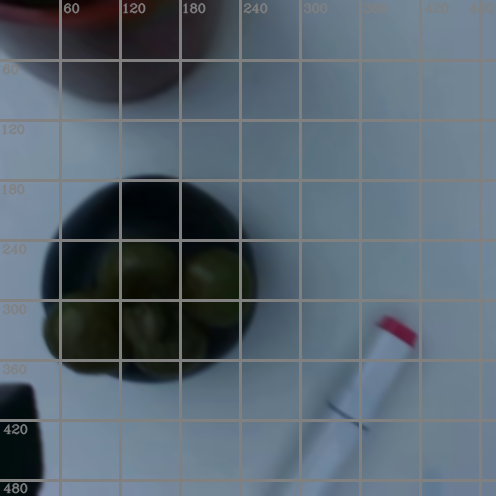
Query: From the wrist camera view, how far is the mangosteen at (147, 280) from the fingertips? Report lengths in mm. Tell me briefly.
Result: 66 millimeters, roughly.
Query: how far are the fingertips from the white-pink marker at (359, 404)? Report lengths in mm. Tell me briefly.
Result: approx 127 millimeters
